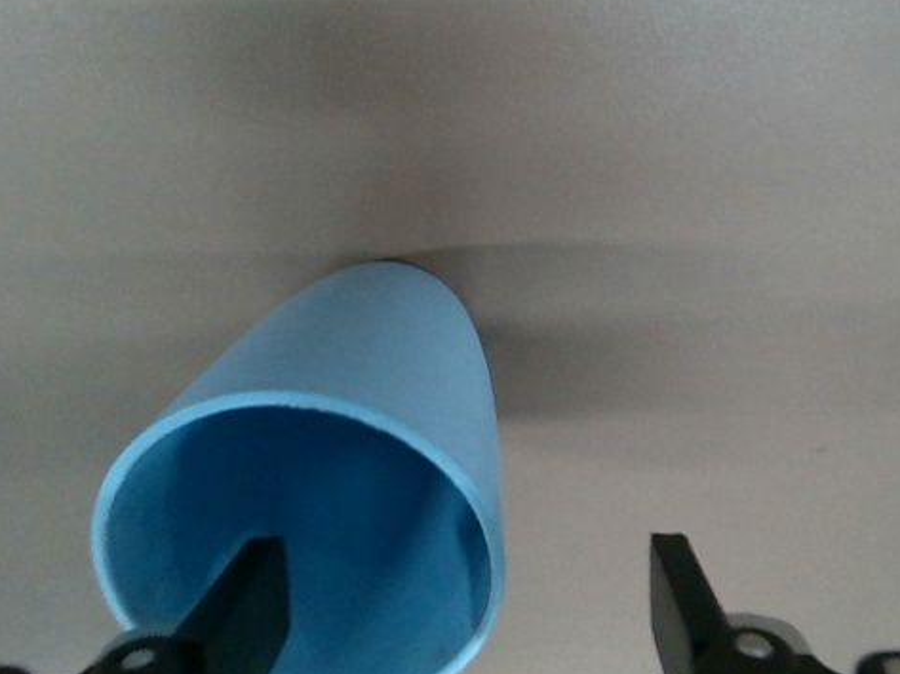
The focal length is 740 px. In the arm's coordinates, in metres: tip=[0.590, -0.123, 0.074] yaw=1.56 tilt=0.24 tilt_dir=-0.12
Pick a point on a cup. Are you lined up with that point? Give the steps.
Cup: at (335, 435)
Where the gripper would land: (468, 558)
Gap right in the picture: about -0.048 m
Gap up in the picture: about -0.011 m, after correcting for the viewing angle (in raw pixels, the point is above the landing spot)
Picture right, in the arm's axes = (cos(yaw), sin(yaw)) = (cos(1.56), sin(1.56)) = (0.011, 1.000)
Picture up, in the arm's axes = (-sin(yaw), cos(yaw)) = (-1.000, 0.011)
Move = gap right * picture right + gap up * picture up = -0.048 * (0.011, 1.000) + (-0.011) * (-1.000, 0.011) = (0.010, -0.048) m
New position = tip + move = (0.590, -0.123) + (0.010, -0.048) = (0.600, -0.171) m
Distance to move = sqrt(0.010^2 + (-0.048)^2) = 0.049 m
Lined up (within 0.02 m)? 0.049 >= 0.02, so no
